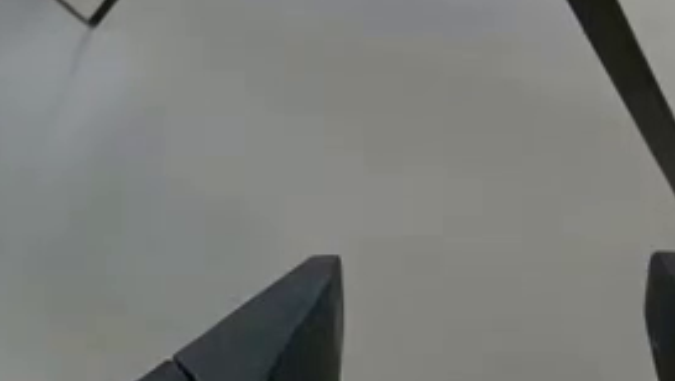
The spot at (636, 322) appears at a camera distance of 218 mm.
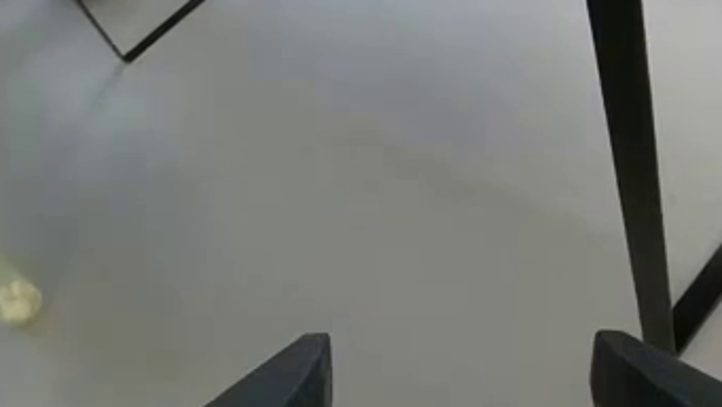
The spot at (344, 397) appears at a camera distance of 252 mm.
